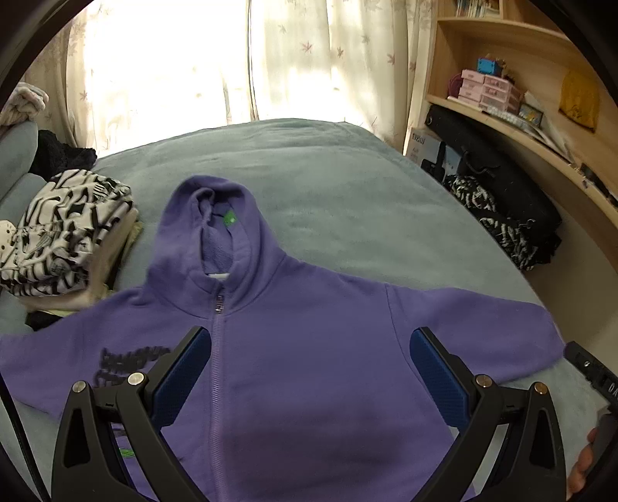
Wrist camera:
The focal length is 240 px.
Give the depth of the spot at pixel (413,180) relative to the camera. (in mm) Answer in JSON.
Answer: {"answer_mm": 631}
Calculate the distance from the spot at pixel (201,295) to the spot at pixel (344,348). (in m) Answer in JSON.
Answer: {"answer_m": 0.206}
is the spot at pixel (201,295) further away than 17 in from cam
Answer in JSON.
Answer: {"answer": false}
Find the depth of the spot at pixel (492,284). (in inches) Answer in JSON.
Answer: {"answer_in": 14.2}
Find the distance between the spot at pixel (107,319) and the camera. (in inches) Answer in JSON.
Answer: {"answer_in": 10.4}
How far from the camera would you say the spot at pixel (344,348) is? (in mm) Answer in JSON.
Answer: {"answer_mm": 276}
